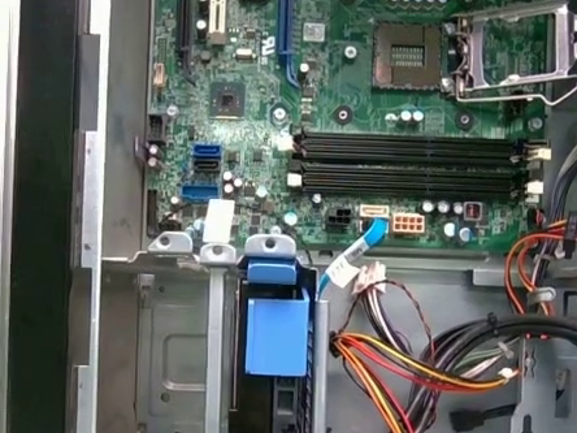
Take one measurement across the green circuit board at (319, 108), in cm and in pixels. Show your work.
Actual size ≈ 24.3 cm
Endpoints: (150, 105), (543, 113)
Apparent size = sqrt((543 - 150)^2 + (113 - 105)^2) = 393 px
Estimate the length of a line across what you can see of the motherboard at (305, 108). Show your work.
Actual size ≈ 24.4 cm
Endpoints: (150, 106), (545, 113)
Apparent size = sqrt((545 - 150)^2 + (113 - 106)^2) = 395 px
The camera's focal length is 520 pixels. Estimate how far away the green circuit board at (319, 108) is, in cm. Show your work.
Depth = focal length * actual size / apparent size = 520 * 24.3 / 393 = 32.2 cm
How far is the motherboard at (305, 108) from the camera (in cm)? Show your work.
Depth = focal length * actual size / apparent size = 520 * 24.4 / 395 = 32.1 cm
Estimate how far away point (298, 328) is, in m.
0.18
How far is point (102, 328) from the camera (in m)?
0.25
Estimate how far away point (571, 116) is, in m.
0.32
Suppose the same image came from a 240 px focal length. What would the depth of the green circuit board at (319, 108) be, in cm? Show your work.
Depth = focal length * actual size / apparent size = 240 * 24.3 / 393 = 14.8 cm
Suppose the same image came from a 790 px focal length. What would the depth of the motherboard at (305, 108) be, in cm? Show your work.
Depth = focal length * actual size / apparent size = 790 * 24.4 / 395 = 48.8 cm
